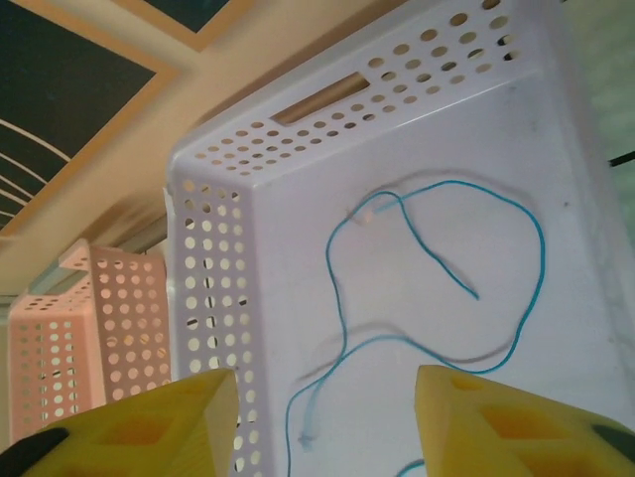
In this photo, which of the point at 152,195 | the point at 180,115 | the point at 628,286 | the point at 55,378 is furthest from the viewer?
the point at 55,378

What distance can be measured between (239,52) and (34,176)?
8.81 inches

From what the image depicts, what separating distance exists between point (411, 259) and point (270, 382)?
0.500 feet

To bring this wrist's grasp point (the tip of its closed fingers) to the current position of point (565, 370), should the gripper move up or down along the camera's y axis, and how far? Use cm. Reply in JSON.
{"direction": "down", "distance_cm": 3.1}

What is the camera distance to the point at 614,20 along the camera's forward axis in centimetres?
20.3

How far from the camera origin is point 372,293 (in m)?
0.27

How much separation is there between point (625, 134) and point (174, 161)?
0.28m

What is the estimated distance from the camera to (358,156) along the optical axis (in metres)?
0.28

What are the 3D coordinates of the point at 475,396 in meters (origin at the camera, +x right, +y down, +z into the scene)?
(0.030, 0.029, 0.073)

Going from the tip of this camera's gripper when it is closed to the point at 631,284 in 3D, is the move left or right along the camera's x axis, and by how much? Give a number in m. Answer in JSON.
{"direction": "right", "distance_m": 0.099}

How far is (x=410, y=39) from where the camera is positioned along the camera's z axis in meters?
0.20

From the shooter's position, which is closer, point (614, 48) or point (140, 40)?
point (614, 48)

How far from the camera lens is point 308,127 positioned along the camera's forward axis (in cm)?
26.7

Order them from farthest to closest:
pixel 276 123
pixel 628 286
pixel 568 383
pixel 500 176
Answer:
pixel 276 123 > pixel 500 176 > pixel 568 383 > pixel 628 286

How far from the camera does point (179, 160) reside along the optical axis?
0.29 meters

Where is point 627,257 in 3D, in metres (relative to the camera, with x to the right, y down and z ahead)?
(0.101, 0.005, 0.126)

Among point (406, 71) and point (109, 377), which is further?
point (109, 377)

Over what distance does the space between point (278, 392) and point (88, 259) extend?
0.21m

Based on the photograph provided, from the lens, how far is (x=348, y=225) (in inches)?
11.24

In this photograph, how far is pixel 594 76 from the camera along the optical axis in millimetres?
206

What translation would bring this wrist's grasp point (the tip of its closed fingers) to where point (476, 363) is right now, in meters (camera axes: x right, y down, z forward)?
(0.090, 0.035, 0.132)

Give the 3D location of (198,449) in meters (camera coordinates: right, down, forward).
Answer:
(-0.021, 0.036, 0.068)

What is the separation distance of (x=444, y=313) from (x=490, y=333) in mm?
29

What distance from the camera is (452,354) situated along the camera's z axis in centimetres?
23.4

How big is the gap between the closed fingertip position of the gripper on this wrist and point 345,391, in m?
0.20

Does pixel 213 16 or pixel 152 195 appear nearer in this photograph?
pixel 213 16

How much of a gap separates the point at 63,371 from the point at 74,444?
0.51 metres
